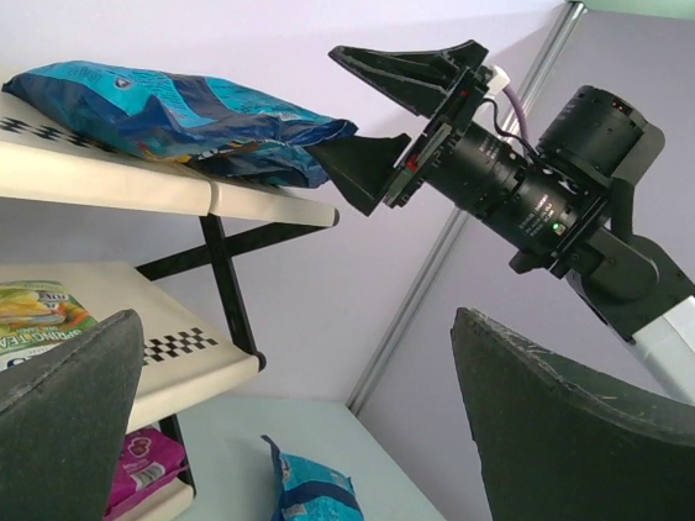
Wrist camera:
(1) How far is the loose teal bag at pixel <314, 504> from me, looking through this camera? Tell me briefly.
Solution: Looks like 73.1 centimeters.
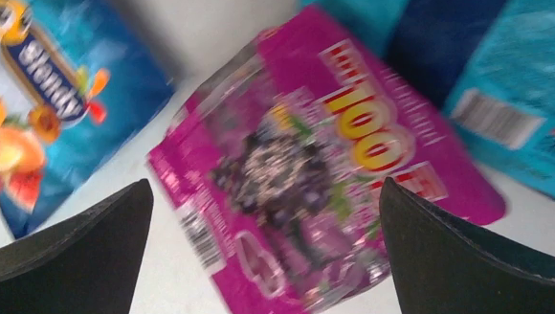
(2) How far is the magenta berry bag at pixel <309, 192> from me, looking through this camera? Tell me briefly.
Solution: Looks like 20.4 centimeters.
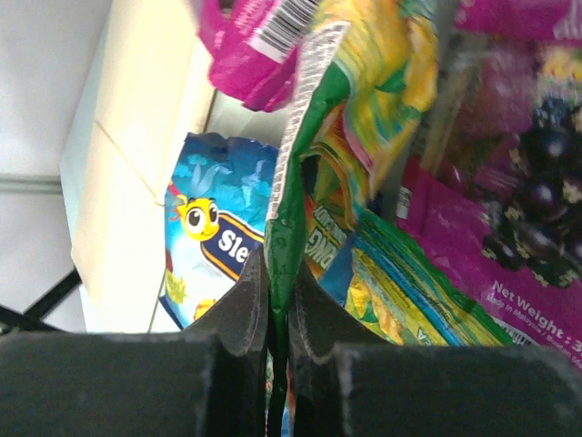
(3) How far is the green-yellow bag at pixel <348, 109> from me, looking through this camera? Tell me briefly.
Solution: Looks like 11.2 centimeters.
